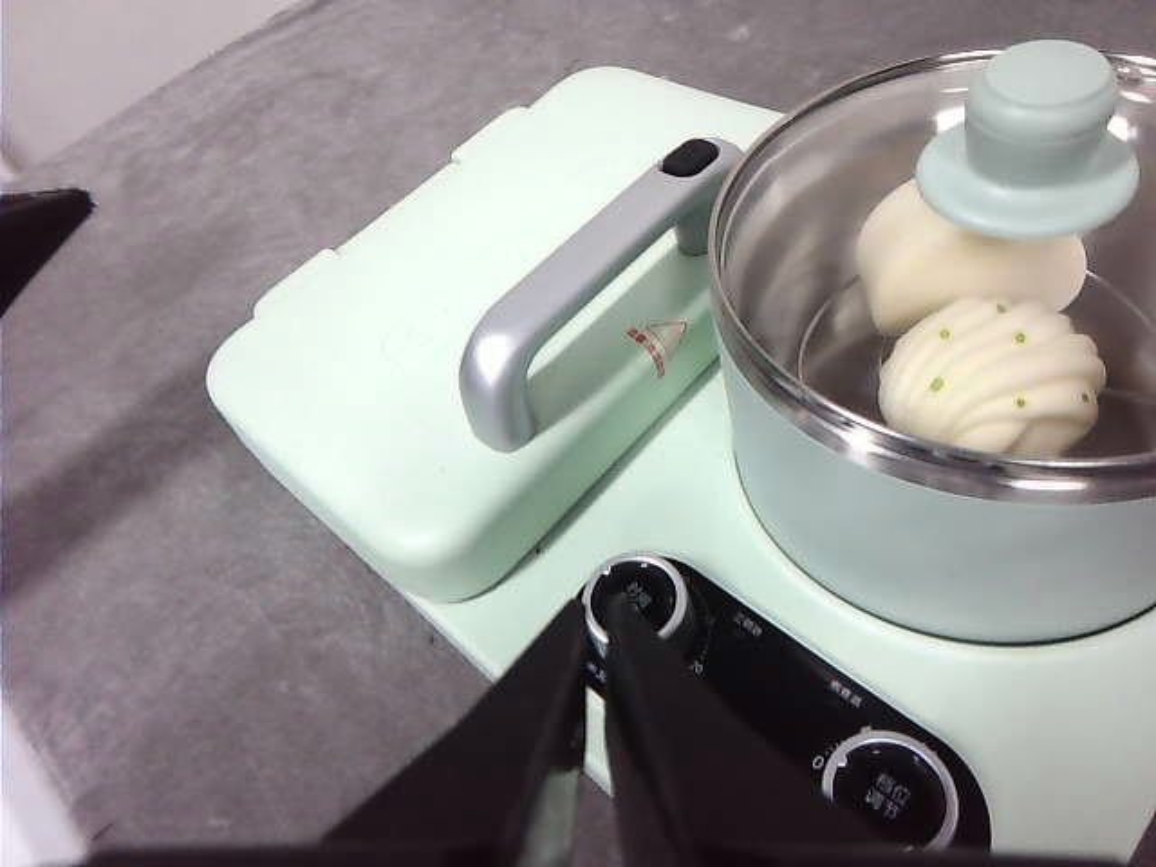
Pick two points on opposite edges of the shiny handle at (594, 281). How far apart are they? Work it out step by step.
True span ≈ 13.4 cm
Opposite edges: (468, 418), (725, 139)
Span in pixels = √((725 - 468)² + (418 - 139)²) = 379 px
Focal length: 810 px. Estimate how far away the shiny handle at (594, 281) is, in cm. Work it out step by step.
Depth = focal length · true span / span in pixels = 810 · 13.4 / 379 = 28.6 cm
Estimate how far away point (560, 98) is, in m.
0.402
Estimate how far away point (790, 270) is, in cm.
26.5
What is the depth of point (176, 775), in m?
0.323
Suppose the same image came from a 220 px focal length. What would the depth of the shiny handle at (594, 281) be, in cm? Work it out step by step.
Depth = focal length · true span / span in pixels = 220 · 13.4 / 379 = 7.8 cm
